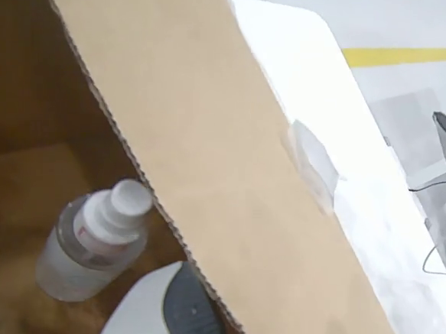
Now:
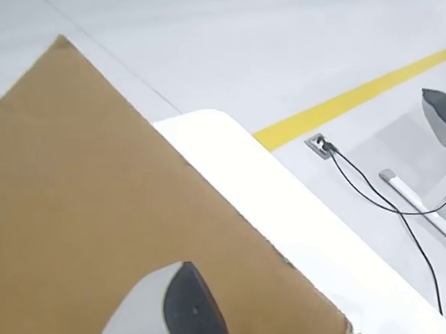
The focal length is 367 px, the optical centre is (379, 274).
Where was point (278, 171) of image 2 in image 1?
[357, 94]
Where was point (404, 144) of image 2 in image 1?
[403, 121]
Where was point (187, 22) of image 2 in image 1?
out of view
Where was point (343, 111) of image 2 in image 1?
[358, 66]
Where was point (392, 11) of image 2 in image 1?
out of view
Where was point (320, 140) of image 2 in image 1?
hidden
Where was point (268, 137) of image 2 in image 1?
hidden
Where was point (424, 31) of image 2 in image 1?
out of view
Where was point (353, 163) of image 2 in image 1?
hidden
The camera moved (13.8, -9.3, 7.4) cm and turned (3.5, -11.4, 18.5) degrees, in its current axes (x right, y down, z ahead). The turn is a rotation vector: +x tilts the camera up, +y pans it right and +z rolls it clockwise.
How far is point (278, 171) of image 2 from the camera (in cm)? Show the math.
Same point in image 1: (357, 94)
Lens distortion: small
Without the rotation = (357, 94) rotated by (-3.5, 11.4, -18.5) degrees = (378, 126)
Parallax in x = 378 - 278 = 100 px
Pixels from centre = 378 - 379 = -1 px
Depth = (focal length * move right - pixels from centre * move ahead) / parallax = (367 * 13.8 - (-1) * 7.4) / 100 = (5064.6 - (-7.4)) / 100 = 5072 / 100 = 50.7 cm
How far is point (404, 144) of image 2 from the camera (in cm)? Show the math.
Same point in image 1: (403, 121)
Lens distortion: small
Without the rotation = (403, 121) rotated by (-3.5, 11.4, -18.5) degrees = (429, 132)
Parallax in x = 429 - 404 = 25 px
Pixels from centre = 429 - 379 = 50 px
Depth = (focal length * move right - pixels from centre * move ahead) / parallax = (367 * 13.8 - 50 * 7.4) / 25 = (5064.6 - 370) / 25 = 4694.6 / 25 = 187.8 cm
